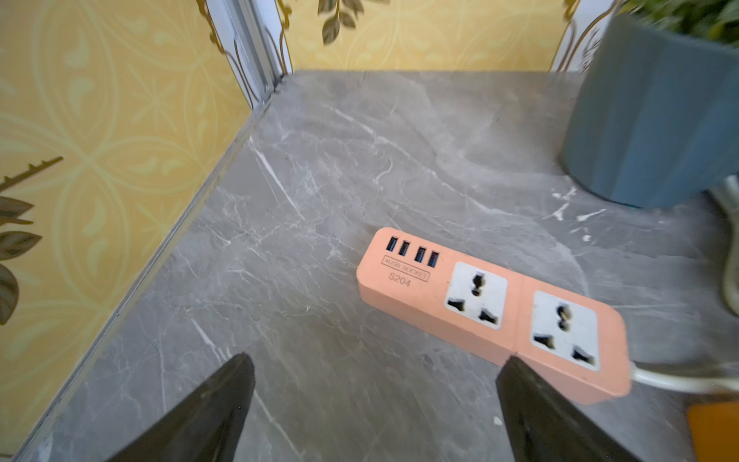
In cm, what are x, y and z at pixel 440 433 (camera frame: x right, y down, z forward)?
(4.0, 11.3, 14.9)

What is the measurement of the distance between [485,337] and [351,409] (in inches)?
3.57

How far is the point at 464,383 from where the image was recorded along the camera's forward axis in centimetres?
16.2

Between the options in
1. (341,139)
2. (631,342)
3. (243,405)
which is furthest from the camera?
(341,139)

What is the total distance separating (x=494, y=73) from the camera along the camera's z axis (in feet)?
1.285

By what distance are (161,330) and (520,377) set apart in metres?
0.238

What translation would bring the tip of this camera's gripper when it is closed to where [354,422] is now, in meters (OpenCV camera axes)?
(-0.011, 0.061, 0.059)

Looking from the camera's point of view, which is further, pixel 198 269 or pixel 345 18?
pixel 345 18

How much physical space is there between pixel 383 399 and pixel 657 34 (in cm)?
26.6

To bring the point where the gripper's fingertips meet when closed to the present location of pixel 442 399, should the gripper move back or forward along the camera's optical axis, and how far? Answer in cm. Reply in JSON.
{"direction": "forward", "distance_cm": 6.3}

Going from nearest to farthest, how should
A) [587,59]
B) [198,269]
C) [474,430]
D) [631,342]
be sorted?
[474,430], [631,342], [198,269], [587,59]

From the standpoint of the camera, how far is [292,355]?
0.586 feet

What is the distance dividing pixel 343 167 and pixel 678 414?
298 millimetres

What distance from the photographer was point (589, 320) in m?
0.149

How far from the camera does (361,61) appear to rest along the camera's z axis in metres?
0.434

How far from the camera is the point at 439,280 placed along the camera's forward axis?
6.72 inches

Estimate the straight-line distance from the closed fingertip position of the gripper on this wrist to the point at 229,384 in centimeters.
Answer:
4.8

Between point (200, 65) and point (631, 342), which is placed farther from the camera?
point (200, 65)

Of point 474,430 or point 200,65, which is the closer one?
point 474,430

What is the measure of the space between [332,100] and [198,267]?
0.271m

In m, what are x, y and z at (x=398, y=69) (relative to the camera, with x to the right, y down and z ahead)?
(0.046, -0.244, 0.435)

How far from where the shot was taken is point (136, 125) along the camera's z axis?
0.264m

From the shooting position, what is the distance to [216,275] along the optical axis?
220 millimetres

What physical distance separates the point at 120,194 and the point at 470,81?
1.464 ft

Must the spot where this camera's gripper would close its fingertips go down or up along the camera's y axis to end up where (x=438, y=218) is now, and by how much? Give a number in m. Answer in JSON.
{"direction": "up", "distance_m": 0.055}

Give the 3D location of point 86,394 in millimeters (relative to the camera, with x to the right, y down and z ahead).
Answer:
(-193, 108, 174)

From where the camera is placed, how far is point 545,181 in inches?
10.07
